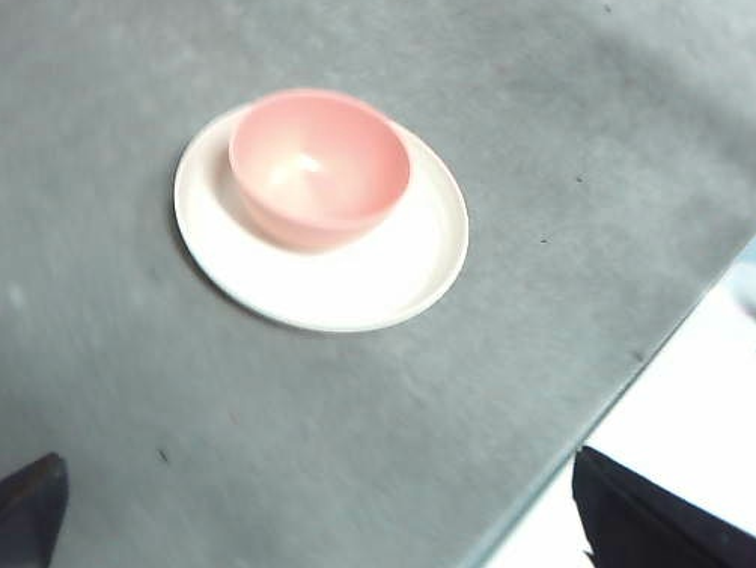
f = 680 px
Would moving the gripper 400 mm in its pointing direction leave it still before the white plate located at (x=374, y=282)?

Nope

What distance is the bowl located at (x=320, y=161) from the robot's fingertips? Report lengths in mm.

It measures 397 mm.

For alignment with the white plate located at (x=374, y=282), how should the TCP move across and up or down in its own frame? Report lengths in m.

The alignment correction needed for the white plate located at (x=374, y=282) in the gripper's frame is 0.033 m right and 0.075 m down.

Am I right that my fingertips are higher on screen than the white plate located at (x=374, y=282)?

Nope.

